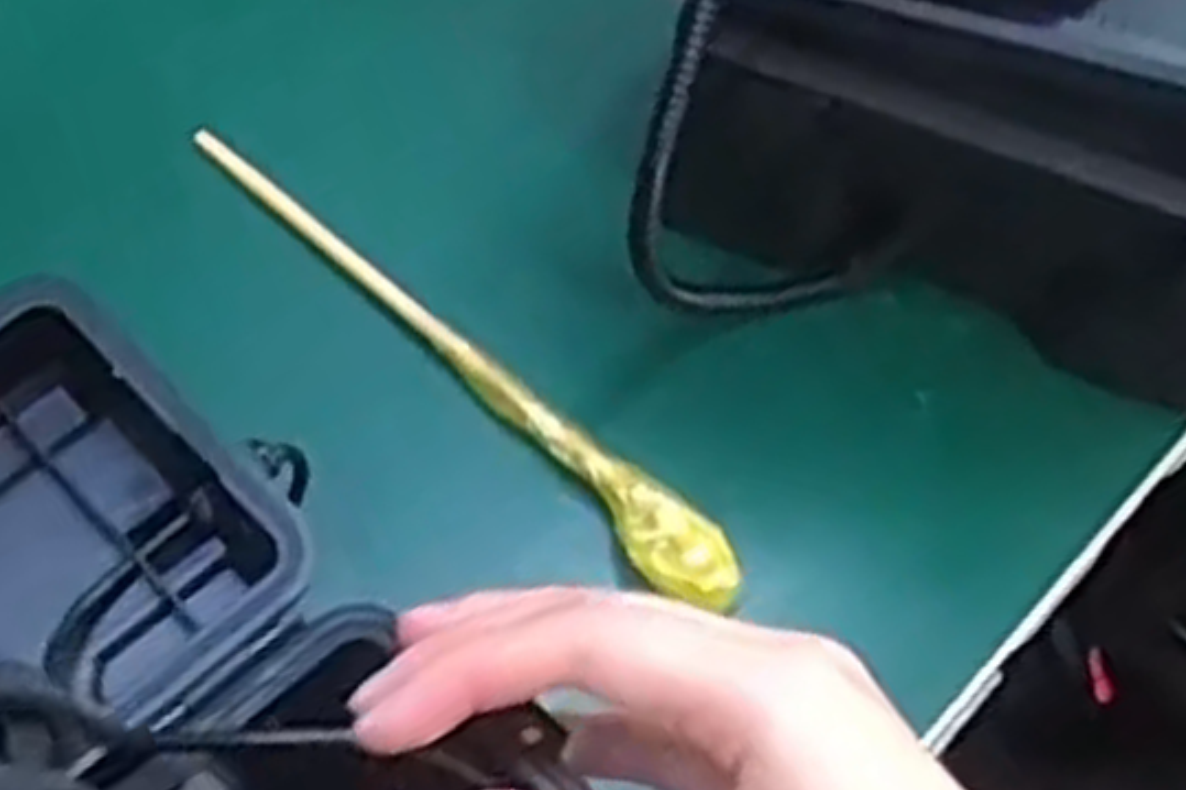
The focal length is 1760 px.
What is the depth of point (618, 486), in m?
0.47
